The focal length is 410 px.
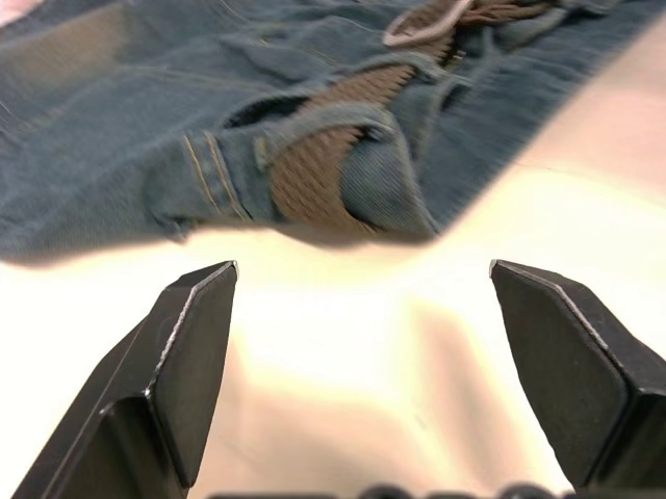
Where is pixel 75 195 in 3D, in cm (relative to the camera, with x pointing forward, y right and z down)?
(18.0, -11.5, -2.4)

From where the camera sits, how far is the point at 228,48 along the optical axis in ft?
0.928

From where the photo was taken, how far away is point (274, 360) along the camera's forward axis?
13.9 cm

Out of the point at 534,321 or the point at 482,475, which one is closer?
the point at 534,321

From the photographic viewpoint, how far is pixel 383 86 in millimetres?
171

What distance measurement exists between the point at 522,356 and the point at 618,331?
25 mm

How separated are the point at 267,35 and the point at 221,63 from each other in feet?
0.142

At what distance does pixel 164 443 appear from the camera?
0.208 feet

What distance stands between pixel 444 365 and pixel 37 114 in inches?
10.65

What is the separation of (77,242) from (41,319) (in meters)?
0.036

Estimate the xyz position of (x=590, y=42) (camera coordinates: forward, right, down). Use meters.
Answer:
(0.224, 0.144, -0.115)

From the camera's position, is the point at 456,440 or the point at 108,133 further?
the point at 108,133

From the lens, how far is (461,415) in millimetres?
120

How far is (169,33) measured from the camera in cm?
30.4

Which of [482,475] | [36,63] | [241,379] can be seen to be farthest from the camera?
[36,63]

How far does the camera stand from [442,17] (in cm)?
22.8

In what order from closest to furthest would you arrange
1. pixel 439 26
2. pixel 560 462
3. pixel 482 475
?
pixel 560 462 < pixel 482 475 < pixel 439 26

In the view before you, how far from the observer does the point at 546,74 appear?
21.0 cm

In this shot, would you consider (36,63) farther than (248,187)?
Yes

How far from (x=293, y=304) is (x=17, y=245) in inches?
4.77

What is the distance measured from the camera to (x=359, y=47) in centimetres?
25.6

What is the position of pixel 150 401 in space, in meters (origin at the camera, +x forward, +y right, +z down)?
(0.059, -0.027, 0.022)
